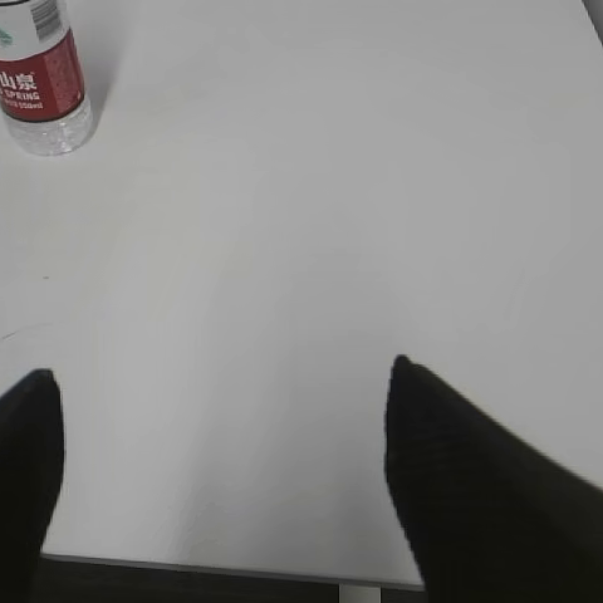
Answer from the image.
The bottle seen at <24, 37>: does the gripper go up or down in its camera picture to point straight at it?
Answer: Up
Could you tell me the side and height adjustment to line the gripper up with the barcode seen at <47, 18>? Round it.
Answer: 4 inches left; 2 inches up
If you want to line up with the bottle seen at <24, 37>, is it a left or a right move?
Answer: Left
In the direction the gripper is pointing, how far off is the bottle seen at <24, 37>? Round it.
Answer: Around 12 inches
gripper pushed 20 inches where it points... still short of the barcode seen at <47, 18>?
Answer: No
